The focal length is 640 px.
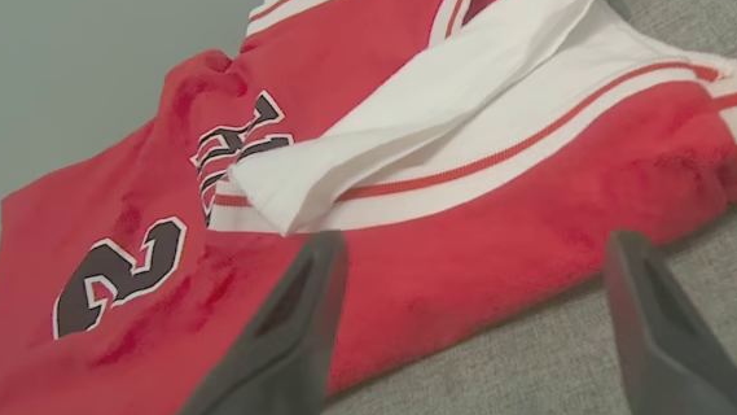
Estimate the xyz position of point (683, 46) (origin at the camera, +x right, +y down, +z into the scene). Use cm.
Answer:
(8.9, -4.6, 16.8)

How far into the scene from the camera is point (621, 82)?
5.87 inches

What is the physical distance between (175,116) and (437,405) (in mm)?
218

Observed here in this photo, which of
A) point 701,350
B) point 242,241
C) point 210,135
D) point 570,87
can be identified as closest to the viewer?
point 701,350

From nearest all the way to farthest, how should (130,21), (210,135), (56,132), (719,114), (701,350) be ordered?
(701,350) < (719,114) < (210,135) < (130,21) < (56,132)

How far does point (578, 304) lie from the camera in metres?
0.149

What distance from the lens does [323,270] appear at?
0.097m

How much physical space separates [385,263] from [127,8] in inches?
26.13

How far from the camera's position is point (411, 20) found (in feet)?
0.842

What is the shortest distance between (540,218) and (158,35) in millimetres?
703

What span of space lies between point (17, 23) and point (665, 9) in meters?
0.760

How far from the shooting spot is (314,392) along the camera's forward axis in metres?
0.088

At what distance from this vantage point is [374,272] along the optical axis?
6.87 inches

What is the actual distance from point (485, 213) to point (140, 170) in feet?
0.706

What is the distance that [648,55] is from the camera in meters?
0.159

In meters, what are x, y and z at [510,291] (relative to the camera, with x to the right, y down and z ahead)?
(0.035, 0.020, 0.152)

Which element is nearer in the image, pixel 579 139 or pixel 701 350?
pixel 701 350

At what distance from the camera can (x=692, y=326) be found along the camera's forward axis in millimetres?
79

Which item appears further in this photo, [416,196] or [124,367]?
[124,367]

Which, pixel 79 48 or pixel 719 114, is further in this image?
pixel 79 48

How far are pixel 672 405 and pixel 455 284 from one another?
8.6 cm

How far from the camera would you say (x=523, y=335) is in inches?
6.08

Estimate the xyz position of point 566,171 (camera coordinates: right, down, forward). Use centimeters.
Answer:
(4.7, -0.8, 14.7)
